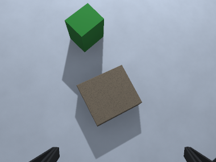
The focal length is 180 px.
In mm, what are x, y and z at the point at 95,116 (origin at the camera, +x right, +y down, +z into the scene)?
(-18, 55, 276)

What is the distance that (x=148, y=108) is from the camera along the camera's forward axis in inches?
12.33

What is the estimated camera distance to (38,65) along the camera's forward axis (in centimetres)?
32.8

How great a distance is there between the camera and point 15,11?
355mm

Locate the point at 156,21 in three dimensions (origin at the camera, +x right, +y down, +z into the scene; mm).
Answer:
(100, -120, 365)

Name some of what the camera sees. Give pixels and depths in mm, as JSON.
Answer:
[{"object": "box", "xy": [109, 95], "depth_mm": 287}, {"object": "block", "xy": [85, 27], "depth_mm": 291}]

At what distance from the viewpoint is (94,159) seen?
28.6cm

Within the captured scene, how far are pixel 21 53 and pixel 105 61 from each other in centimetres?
14.3

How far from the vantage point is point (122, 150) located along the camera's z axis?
0.29m

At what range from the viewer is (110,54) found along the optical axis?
340mm

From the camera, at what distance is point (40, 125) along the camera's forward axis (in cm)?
29.9

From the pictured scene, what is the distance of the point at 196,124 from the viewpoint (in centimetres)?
30.8
